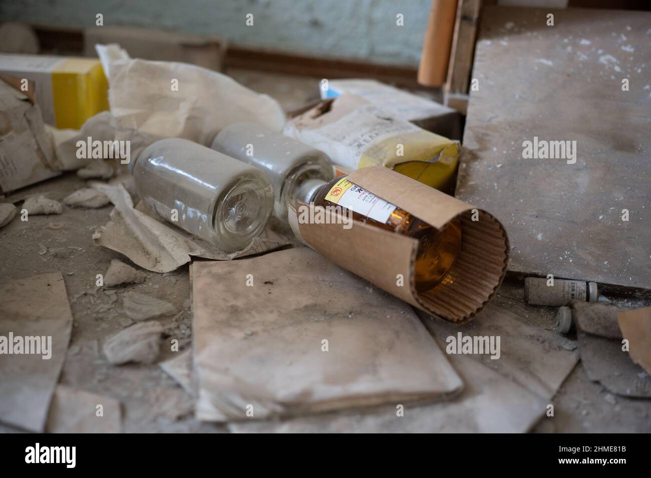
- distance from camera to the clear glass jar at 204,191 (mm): 701
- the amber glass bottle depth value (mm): 635
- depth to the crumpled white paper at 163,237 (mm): 732
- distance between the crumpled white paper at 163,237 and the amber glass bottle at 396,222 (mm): 219
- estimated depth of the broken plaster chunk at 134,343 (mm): 612
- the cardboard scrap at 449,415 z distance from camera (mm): 580
